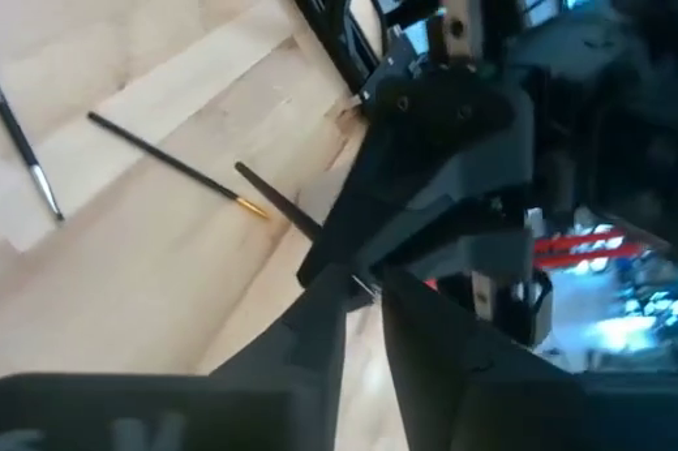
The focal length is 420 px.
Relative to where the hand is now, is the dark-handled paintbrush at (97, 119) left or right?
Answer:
left
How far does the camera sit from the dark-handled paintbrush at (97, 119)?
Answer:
~0.30 m
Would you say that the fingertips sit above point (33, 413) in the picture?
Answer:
yes
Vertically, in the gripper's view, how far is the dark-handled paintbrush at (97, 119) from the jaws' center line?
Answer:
up 0.03 m
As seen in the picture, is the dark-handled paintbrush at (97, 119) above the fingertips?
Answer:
yes
